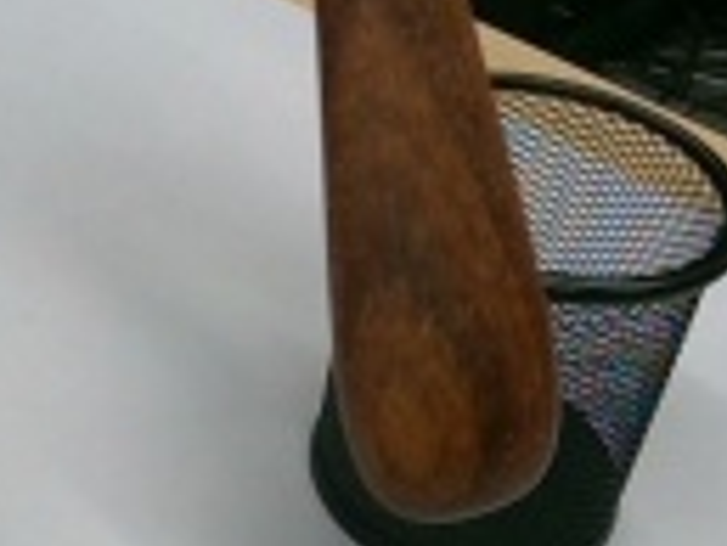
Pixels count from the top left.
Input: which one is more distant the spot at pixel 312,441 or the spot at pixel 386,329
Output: the spot at pixel 312,441
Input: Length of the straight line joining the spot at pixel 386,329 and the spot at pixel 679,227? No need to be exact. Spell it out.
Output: sixteen centimetres
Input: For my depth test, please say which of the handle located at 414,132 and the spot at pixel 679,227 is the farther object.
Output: the spot at pixel 679,227
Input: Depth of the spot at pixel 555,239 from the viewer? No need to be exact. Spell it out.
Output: thirty-three centimetres
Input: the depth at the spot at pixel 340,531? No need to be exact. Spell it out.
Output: thirty-one centimetres
